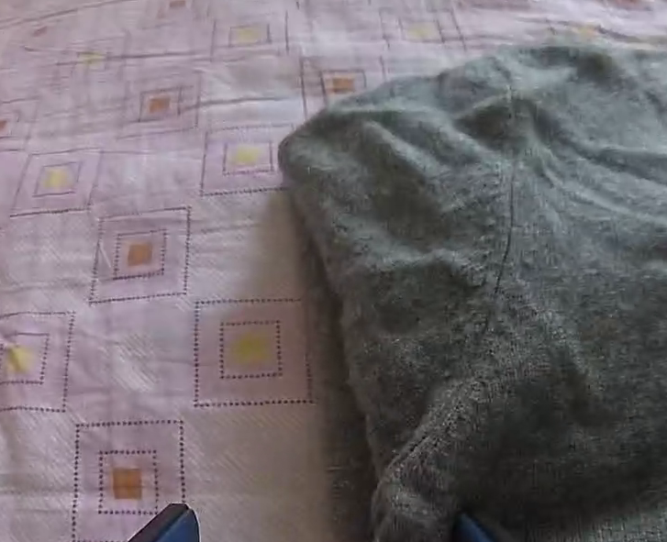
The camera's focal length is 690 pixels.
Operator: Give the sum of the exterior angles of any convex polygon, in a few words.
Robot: 360 degrees
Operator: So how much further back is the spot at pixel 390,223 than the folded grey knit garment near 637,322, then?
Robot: 3.3 cm
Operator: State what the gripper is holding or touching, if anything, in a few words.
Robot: Nothing clearly held
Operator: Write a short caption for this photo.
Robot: Knitwear resting on patterned fabric
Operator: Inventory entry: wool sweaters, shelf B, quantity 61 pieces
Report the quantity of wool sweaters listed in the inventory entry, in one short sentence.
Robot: The entry lists 61 pieces.
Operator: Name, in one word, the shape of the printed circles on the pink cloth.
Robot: Squares
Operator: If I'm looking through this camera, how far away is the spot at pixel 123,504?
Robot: 18.7 cm
